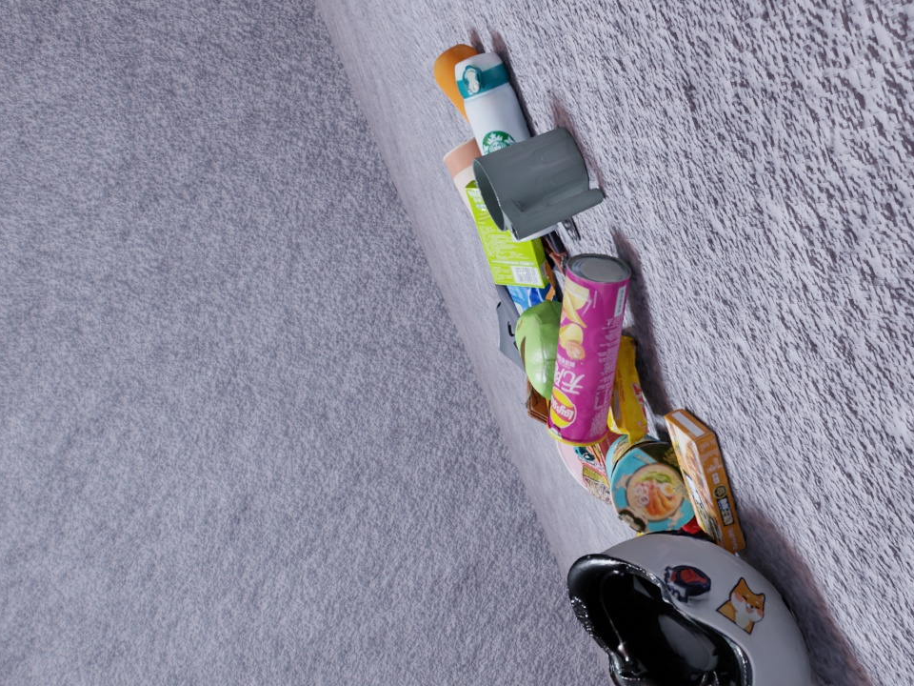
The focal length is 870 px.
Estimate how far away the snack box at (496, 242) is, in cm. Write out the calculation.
Opposite edges: (474, 181), (510, 286)
Physical size across the line of sight ≈ 15.1 cm
Size in pixels = √((510 − 474)² + (286 − 181)²) = 111 px
Depth = focal length × physical size ÷ size in pixels = 870 × 15.1 ÷ 111 = 118.4 cm
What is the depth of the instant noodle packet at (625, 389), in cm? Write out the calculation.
Opposite edges: (621, 335), (635, 441)
Physical size across the line of sight ≈ 12.8 cm
Size in pixels = √((635 − 621)² + (441 − 335)²) = 107 px
Depth = focal length × physical size ÷ size in pixels = 870 × 12.8 ÷ 107 = 104.1 cm
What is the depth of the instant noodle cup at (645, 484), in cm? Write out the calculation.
Opposite edges: (646, 437), (646, 533)
Physical size across the line of sight ≈ 11.6 cm
Size in pixels = 533 − 437 = 96 px
Depth = focal length × physical size ÷ size in pixels = 870 × 11.6 ÷ 96 = 105.1 cm
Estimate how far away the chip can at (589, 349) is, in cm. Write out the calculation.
Opposite edges: (601, 254), (574, 445)
Physical size across the line of sight ≈ 21.2 cm
Size in pixels = √((601 − 574)² + (445 − 254)²) = 193 px
Depth = focal length × physical size ÷ size in pixels = 870 × 21.2 ÷ 193 = 95.6 cm
